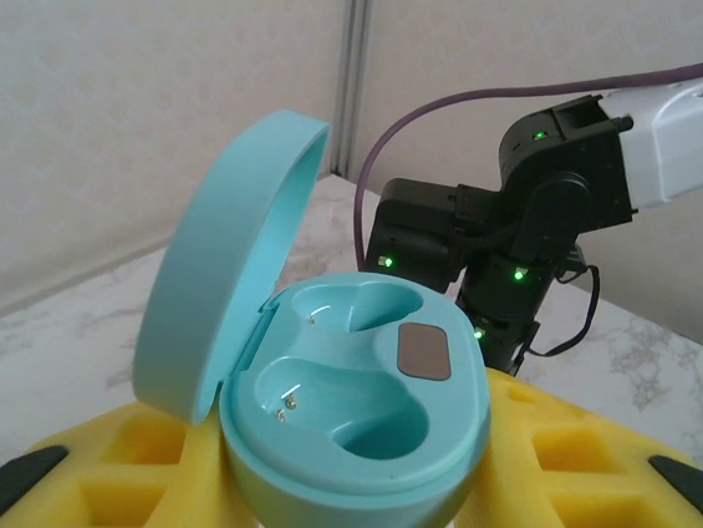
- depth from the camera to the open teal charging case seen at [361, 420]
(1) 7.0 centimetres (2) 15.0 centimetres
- 1
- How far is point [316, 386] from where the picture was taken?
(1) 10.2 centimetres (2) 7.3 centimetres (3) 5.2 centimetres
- 2
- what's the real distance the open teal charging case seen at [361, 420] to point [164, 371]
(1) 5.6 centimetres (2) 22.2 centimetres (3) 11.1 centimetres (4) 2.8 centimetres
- 4
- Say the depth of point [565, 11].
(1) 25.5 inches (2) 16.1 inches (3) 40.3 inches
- 1
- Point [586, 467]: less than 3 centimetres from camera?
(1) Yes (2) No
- 2
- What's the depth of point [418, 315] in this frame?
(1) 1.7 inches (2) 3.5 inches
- 2
